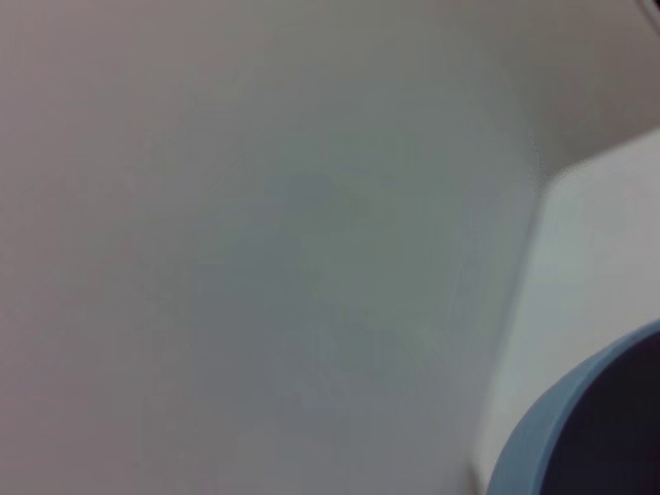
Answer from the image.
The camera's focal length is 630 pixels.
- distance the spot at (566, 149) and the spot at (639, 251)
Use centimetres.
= 22.9
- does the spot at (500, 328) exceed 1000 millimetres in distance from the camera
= no
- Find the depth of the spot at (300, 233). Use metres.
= 0.481
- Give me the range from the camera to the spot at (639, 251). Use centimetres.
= 55.2
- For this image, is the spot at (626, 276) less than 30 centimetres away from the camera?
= no
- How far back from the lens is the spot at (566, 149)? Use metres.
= 0.747
